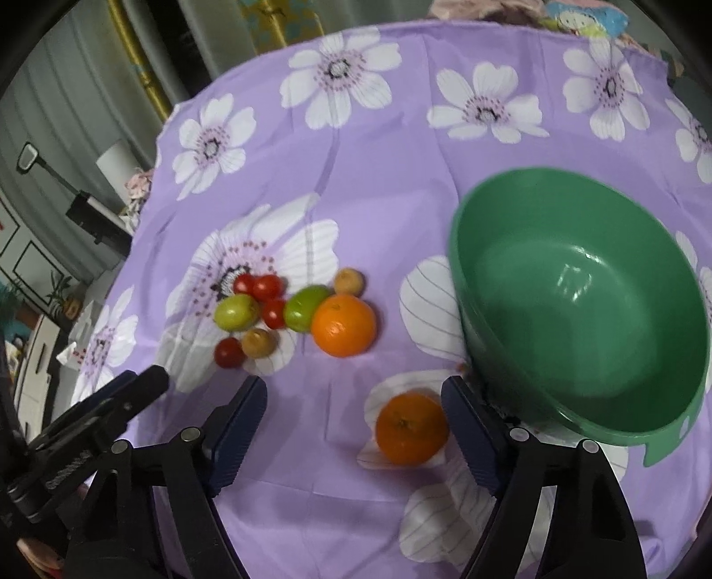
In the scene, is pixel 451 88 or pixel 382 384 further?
pixel 451 88

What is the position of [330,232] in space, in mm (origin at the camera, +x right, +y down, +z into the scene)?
(-24, -72, 264)

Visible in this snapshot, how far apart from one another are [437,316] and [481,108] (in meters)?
0.476

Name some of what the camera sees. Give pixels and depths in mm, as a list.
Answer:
- empty green bowl [578, 334]: 157 mm

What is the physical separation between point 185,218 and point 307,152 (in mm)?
256

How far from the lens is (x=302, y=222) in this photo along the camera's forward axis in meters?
0.274

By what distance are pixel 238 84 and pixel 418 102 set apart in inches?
15.23

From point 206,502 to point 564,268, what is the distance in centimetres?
27.0

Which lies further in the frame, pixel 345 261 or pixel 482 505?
pixel 345 261

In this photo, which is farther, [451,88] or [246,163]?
[246,163]

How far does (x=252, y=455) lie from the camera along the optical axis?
170 mm

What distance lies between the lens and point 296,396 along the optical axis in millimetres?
197

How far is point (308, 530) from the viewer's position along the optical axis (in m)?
0.114

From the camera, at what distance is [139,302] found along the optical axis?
318mm

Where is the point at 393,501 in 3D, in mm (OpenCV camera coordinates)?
(21, 104, 118)

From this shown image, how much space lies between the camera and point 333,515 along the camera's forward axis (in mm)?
121

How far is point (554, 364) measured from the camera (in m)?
0.152

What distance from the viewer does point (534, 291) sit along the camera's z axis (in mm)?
184
